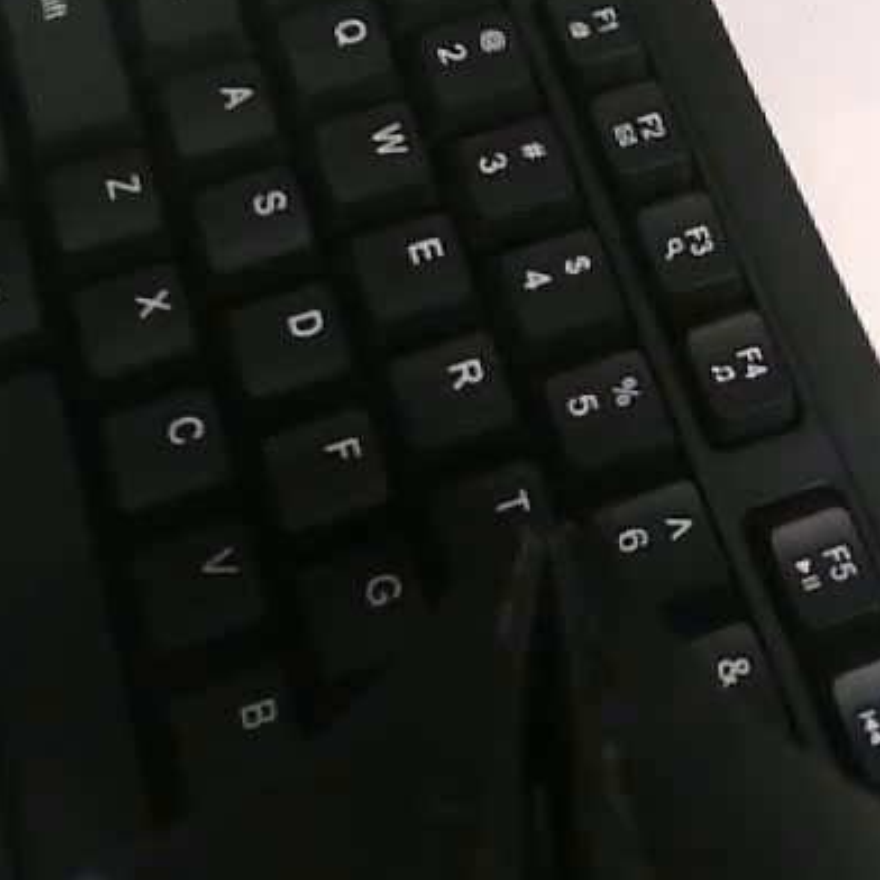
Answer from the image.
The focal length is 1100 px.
(1) Is the gripper currently to the right of the keyboard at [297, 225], so that it must move left? Return a boolean.
Solution: True
(2) Which way, up or down in the wrist camera picture, should the jaws move so they point straight at the keyboard?
Solution: Up
(3) Say the depth of the keyboard.
Solution: 15.5 cm
